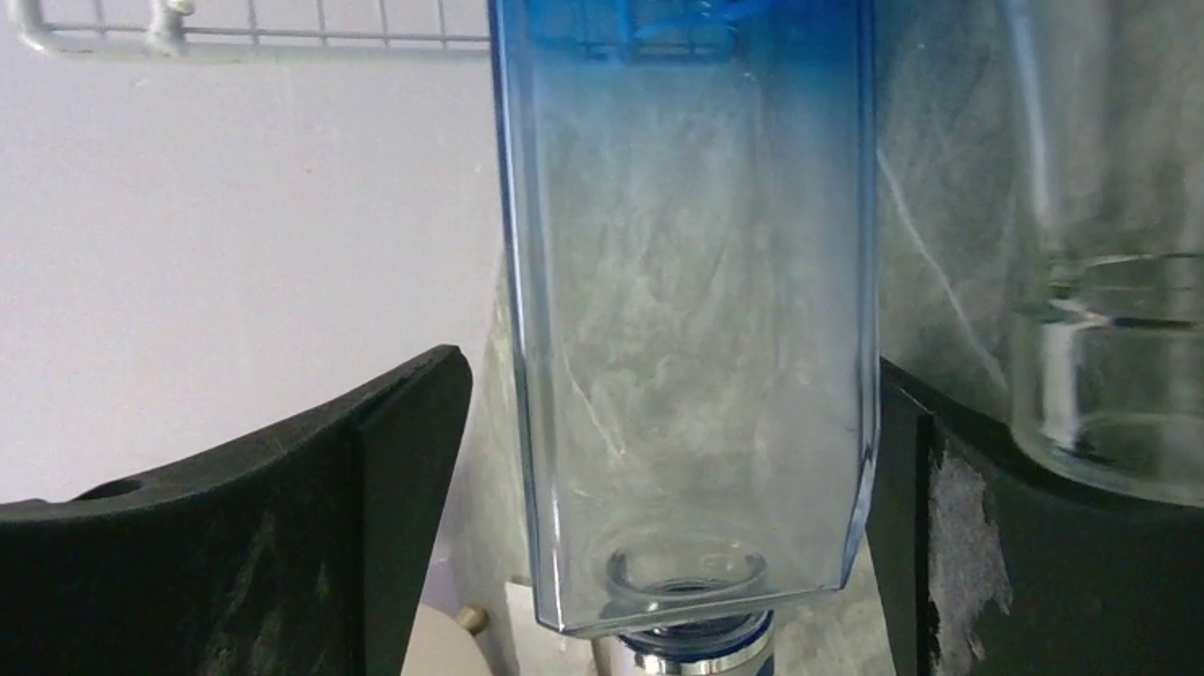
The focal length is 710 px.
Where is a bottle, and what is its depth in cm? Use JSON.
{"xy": [683, 10], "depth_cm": 10.5}
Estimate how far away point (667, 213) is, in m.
0.109
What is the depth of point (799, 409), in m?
0.118
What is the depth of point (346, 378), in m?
0.458
